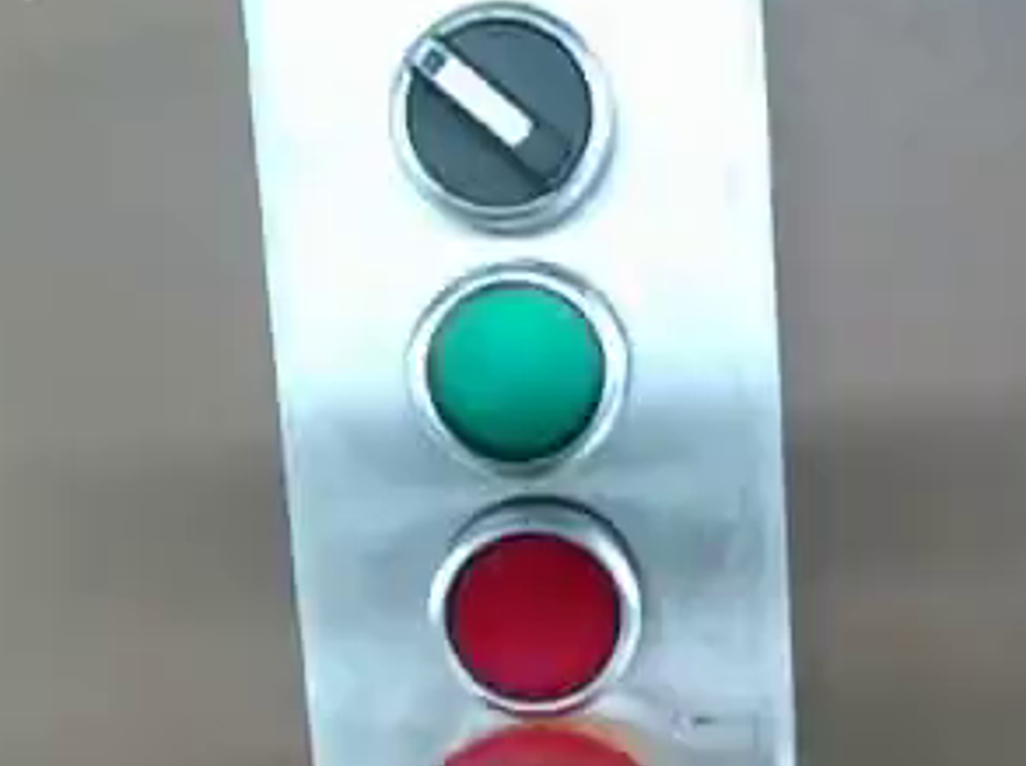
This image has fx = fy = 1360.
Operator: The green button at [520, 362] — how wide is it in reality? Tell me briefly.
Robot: Just about 0.024m.
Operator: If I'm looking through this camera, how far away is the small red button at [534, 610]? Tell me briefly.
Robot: 0.183m, roughly.
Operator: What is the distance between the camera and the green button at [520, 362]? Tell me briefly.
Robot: 0.180m from the camera.
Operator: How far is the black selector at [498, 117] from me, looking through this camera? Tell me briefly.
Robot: 0.173m or so.
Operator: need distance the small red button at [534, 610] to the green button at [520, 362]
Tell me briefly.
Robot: It's about 0.033m.
